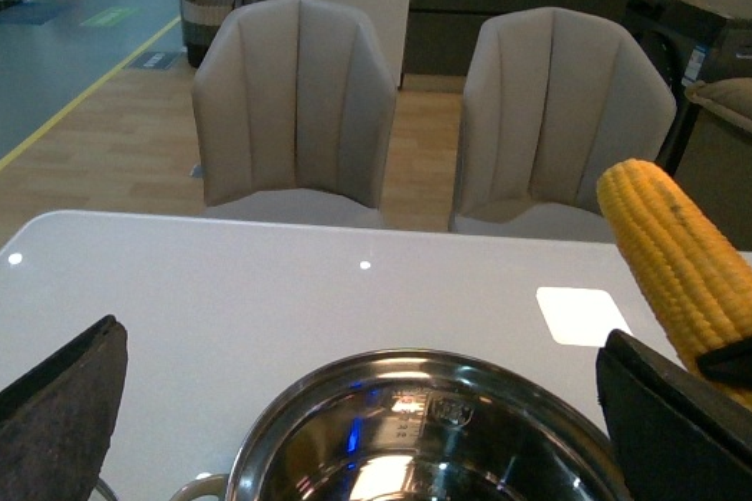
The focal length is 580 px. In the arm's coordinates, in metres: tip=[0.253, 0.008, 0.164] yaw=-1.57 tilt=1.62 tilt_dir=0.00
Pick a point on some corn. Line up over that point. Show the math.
Corn: at (705, 295)
Where the gripper would land: below the image
Offset right in the image: about 0.162 m
Offset up in the image: about 0.119 m
Image right, in the arm's axes = (cos(yaw), sin(yaw)) = (cos(-1.57), sin(-1.57)) = (0.001, -1.000)
Image up, in the arm's axes = (-sin(yaw), cos(yaw)) = (1.000, 0.001)
Move = offset right * image right + offset up * image up = 0.162 * (0.001, -1.000) + 0.119 * (1.000, 0.001) = (0.119, -0.162) m
Goal = tip + move = (0.253, 0.008) + (0.119, -0.162) = (0.372, -0.154) m
Length of the move = sqrt(0.119^2 + (-0.162)^2) = 0.201 m
Lined up before the move (within 0.02 m)? 0.201 >= 0.02, so no
